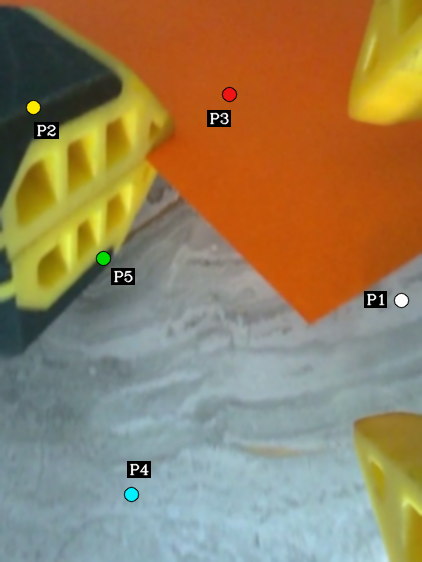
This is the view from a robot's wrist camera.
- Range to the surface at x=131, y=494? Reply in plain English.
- From the lens, the surface at x=131, y=494 is about 13.8 cm away.
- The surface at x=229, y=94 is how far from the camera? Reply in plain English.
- Looking through the camera, the surface at x=229, y=94 is about 13.0 cm away.
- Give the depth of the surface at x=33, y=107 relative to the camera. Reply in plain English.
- The surface at x=33, y=107 is at a depth of 6.7 cm.
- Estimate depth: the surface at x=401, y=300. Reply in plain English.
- From the lens, the surface at x=401, y=300 is about 13.1 cm away.
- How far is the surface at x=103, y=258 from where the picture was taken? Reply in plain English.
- Seen from the camera, the surface at x=103, y=258 lies at a depth of 11.5 cm.
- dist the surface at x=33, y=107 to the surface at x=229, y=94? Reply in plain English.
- The surface at x=33, y=107 and the surface at x=229, y=94 sit about 7.5 cm from each other.
